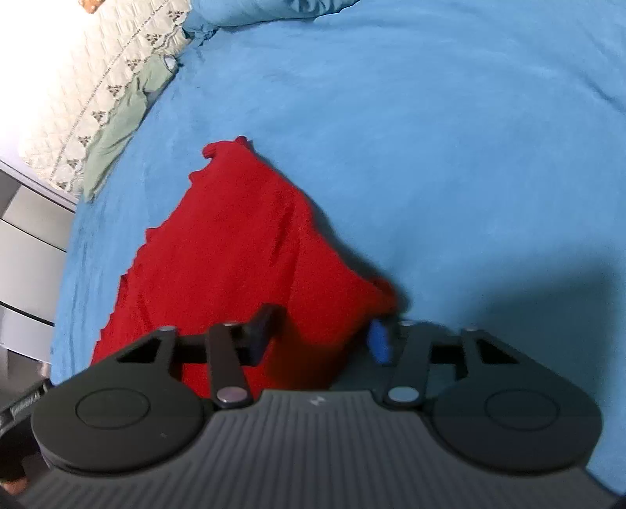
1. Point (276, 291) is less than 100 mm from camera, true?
No.
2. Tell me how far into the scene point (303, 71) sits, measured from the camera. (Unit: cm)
25.5
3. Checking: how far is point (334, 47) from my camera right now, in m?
0.241
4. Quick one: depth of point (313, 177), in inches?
7.6
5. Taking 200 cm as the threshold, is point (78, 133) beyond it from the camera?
No.
